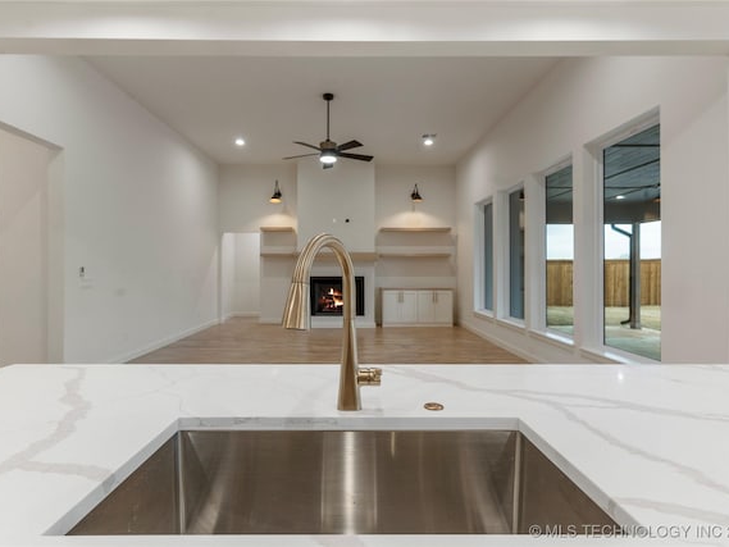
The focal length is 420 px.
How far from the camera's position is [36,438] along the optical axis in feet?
2.20

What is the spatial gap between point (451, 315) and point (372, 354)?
3122mm

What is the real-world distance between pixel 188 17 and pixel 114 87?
2.79 metres

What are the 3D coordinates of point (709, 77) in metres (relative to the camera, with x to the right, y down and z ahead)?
(2.03, -1.15, 2.54)

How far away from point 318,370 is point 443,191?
24.7ft

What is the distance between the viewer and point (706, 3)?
2377 mm

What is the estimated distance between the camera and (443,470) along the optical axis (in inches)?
31.2

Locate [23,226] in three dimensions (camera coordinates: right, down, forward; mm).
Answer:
(-3102, -432, 3751)

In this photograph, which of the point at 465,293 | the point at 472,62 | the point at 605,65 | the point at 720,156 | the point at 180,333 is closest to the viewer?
the point at 720,156

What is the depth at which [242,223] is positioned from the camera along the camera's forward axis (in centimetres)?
814

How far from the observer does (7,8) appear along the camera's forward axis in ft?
7.62

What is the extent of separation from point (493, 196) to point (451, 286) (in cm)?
261

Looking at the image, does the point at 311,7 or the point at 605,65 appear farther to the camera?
the point at 605,65

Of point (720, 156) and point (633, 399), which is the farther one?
point (720, 156)

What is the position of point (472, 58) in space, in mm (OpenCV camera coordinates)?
(1028, -2062, 4064)

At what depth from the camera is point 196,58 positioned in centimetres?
398

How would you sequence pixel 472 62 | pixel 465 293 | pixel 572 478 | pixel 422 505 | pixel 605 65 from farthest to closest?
pixel 465 293 > pixel 472 62 > pixel 605 65 > pixel 422 505 > pixel 572 478

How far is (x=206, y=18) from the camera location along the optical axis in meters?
2.42

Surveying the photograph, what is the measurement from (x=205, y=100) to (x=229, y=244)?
4.84 meters

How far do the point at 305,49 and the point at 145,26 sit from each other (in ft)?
3.01

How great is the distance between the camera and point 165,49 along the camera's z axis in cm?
251

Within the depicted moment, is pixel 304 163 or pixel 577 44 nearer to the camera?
pixel 577 44

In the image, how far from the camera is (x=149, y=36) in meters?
2.39
